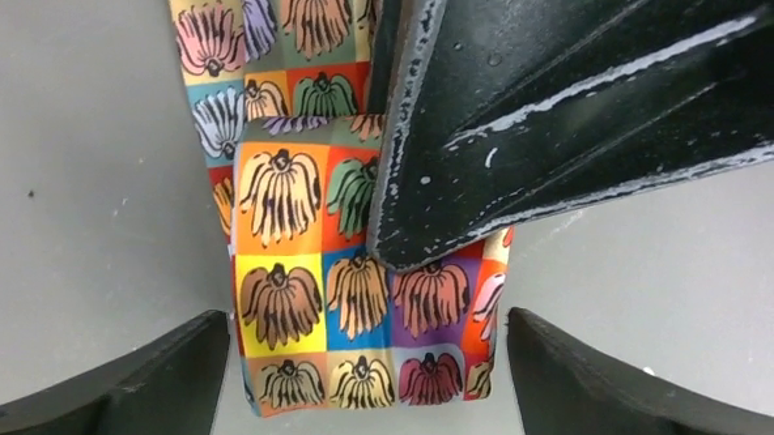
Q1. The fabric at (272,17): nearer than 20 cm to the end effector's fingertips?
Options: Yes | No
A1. Yes

